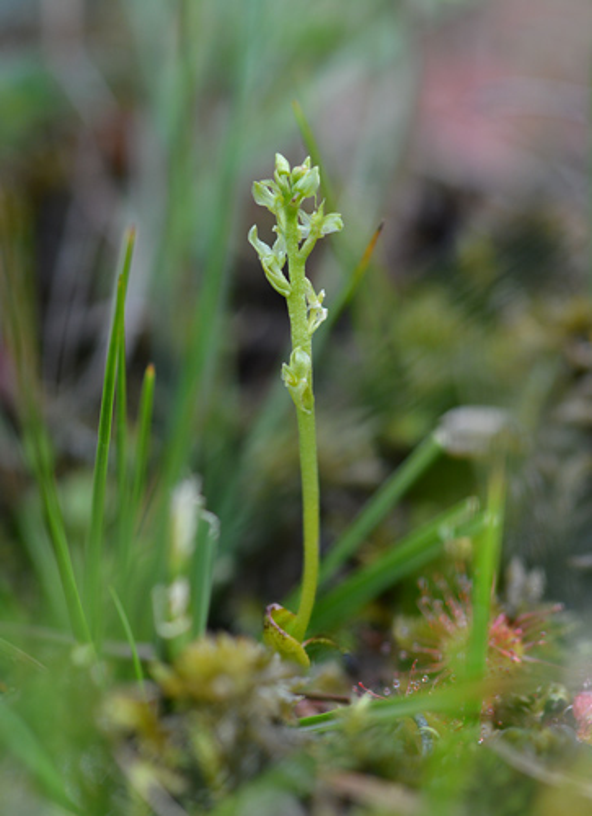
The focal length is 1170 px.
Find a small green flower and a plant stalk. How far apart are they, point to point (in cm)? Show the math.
Small green flower: at (271, 261), depth ≈ 13.9 cm
Plant stalk: at (302, 431), depth ≈ 14.1 cm
Difference across the image ≈ 2.0 cm
Depth difference = 14.1 − 13.9 = 0.2 cm
Total distance = √(difference across the image² + depth difference²) = √(2.0² + 0.2²) = 2.0 cm
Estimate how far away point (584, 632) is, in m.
0.158
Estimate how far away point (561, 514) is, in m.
0.180
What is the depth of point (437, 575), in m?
0.174
